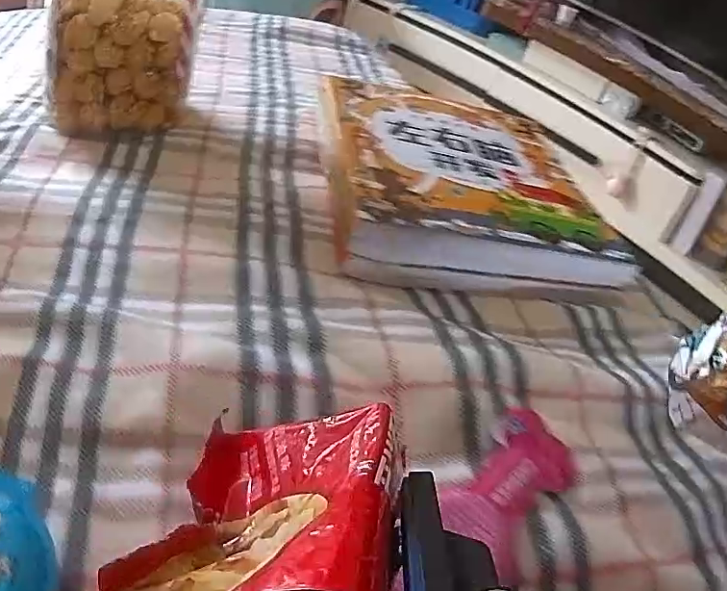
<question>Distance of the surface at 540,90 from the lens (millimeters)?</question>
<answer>From the viewpoint of this photo, the surface at 540,90 is 1379 mm away.</answer>
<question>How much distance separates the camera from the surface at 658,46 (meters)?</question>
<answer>In this image, the depth of the surface at 658,46 is roughly 1.310 m.</answer>
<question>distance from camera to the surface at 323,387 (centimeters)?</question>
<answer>Measured from the camera, the surface at 323,387 is 20.8 cm away.</answer>
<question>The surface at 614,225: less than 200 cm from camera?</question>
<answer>yes</answer>
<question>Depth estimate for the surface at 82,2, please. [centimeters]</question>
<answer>From the lens, the surface at 82,2 is about 26.8 cm away.</answer>
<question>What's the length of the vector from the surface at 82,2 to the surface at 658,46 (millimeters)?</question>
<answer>In the real scene, the surface at 82,2 and the surface at 658,46 are separated by 1468 mm, point to point.</answer>
